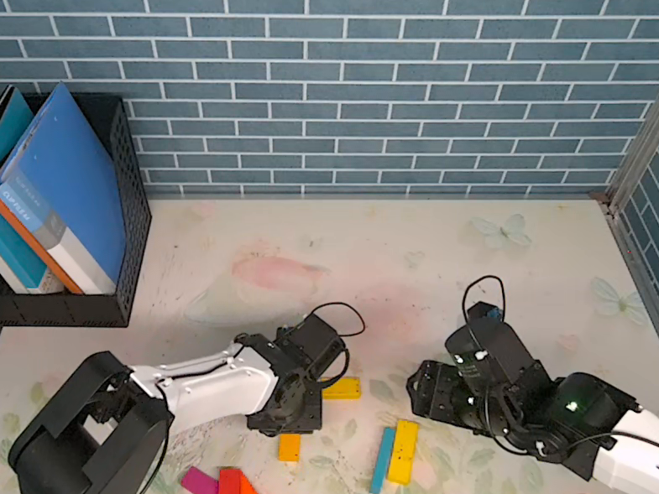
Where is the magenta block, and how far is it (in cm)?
(194, 481), 87.2 cm
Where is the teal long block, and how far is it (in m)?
(385, 449), 0.878 m
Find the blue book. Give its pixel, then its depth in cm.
(65, 180), 102.3 cm
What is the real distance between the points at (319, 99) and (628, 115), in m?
0.57
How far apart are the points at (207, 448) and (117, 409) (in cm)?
41.3
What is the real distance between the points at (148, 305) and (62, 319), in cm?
14.1
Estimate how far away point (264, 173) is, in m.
1.23
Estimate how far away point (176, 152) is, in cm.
119.0
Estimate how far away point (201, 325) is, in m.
1.06
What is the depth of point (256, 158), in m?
1.20
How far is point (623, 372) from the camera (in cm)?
99.8
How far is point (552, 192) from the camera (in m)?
1.28
